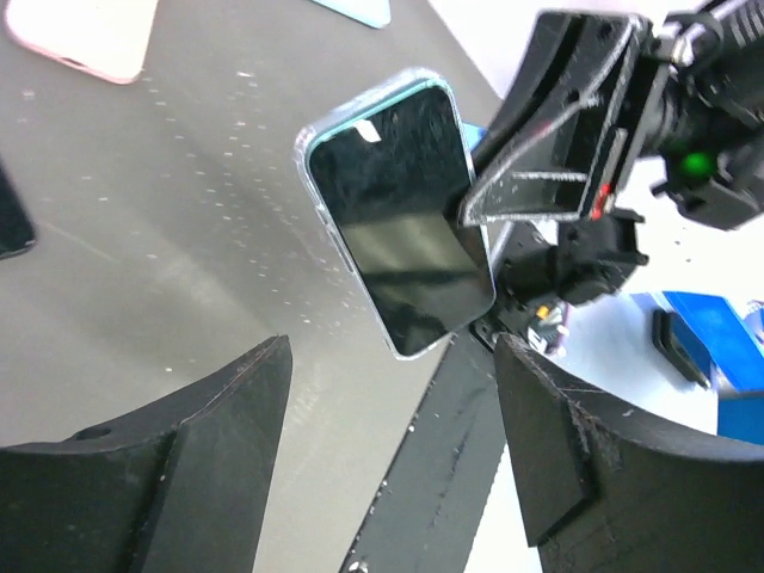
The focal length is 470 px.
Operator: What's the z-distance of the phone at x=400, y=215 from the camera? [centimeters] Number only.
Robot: 22
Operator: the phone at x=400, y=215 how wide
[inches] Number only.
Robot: 3
